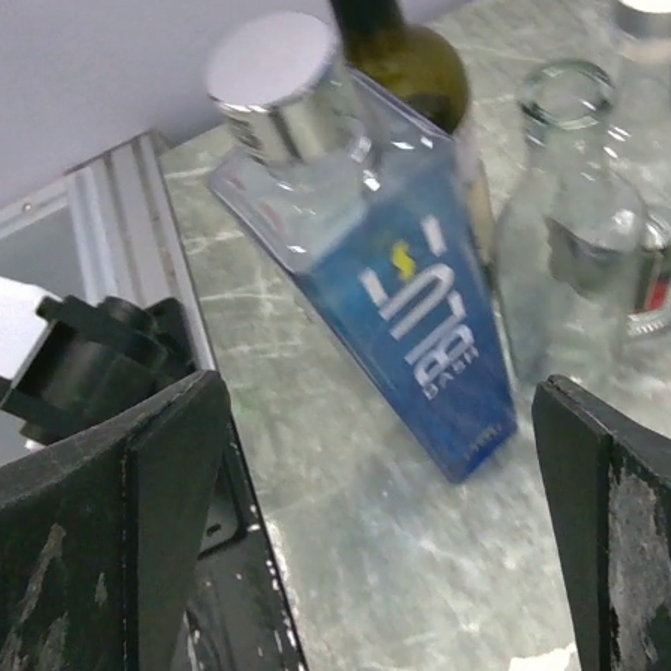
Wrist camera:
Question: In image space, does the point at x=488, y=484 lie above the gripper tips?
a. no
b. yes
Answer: a. no

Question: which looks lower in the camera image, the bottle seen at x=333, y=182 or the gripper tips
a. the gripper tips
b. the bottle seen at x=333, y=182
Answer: a. the gripper tips

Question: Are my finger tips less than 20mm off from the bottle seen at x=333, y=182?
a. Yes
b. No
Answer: b. No

